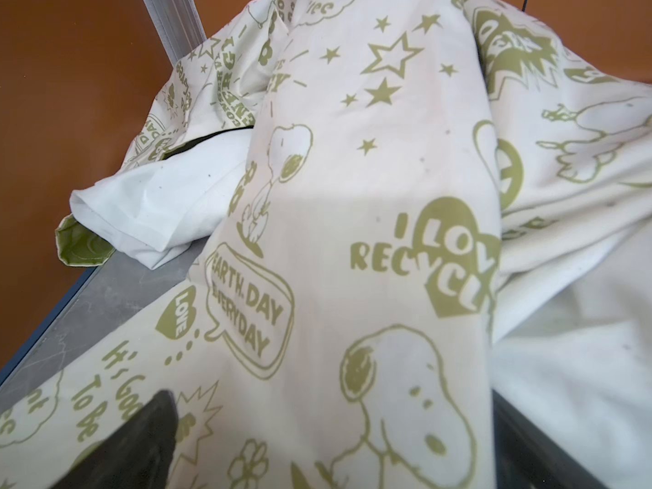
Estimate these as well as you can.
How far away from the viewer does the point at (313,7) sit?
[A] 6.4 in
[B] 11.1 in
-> [A]
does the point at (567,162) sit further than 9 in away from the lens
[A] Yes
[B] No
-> [B]
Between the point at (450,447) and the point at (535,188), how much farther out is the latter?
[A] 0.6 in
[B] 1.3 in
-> [B]
